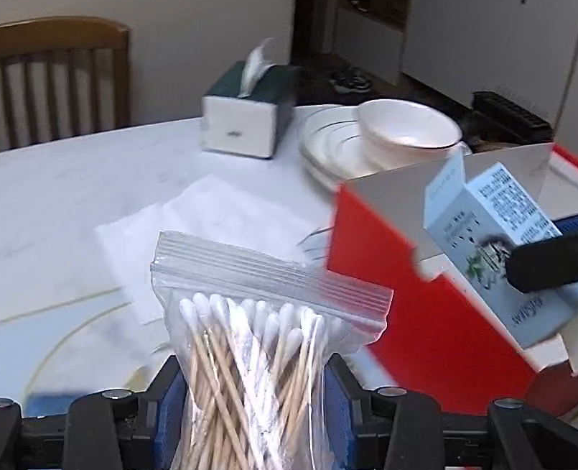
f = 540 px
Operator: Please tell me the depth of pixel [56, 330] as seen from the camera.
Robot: 0.395m
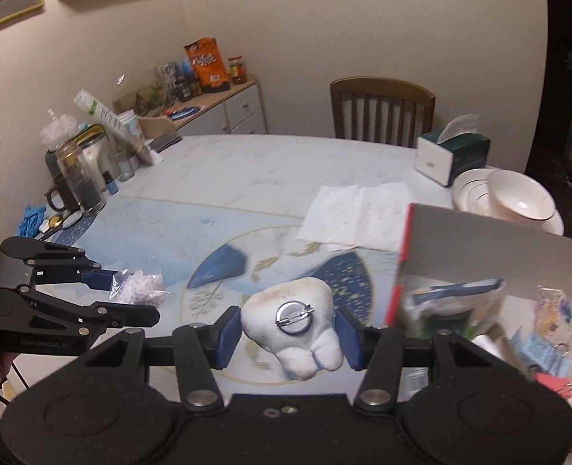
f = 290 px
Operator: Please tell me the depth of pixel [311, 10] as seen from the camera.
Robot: 0.975m
